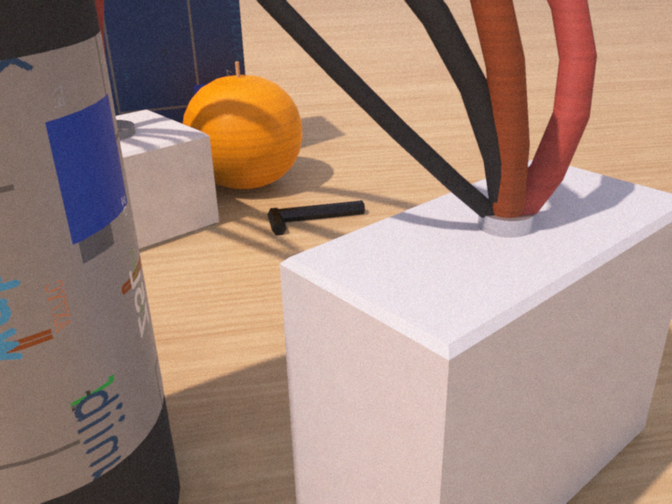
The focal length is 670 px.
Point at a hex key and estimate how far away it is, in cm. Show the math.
Position in the image: (311, 213)
Edge pixels: (269, 222), (365, 210)
Span in the image = sqrt((365 - 269)**2 + (222 - 210)**2) = 97 px
Real span ~ 6.3 cm
Depth = focal length * real span / span in the image = 670 * 6.3 / 97 = 43.5 cm
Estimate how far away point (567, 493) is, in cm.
21.4
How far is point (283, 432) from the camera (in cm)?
25.1
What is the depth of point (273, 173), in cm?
45.1
